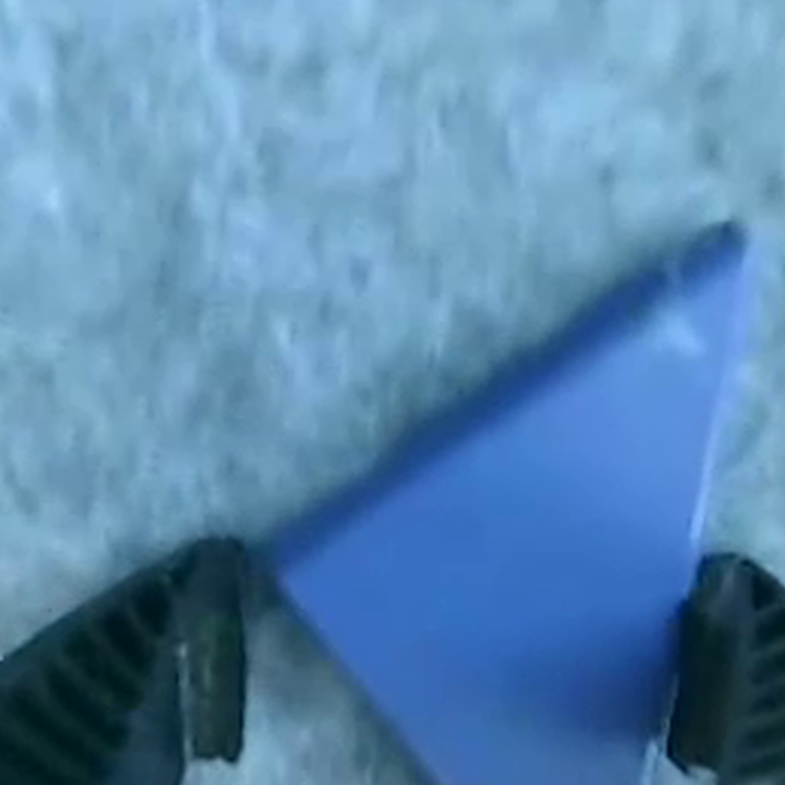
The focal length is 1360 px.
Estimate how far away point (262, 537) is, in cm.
11.6
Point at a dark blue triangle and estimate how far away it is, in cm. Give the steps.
Position in the image: (537, 562)
Opposite edges: (290, 525), (679, 606)
Apparent span = sqrt((679 - 290)^2 + (606 - 525)^2) = 397 px
Physical span ≈ 3.2 cm
Depth = focal length * physical span / apparent span = 1360 * 3.2 / 397 = 11.0 cm
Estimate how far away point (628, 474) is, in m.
0.108
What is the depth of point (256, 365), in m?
0.112
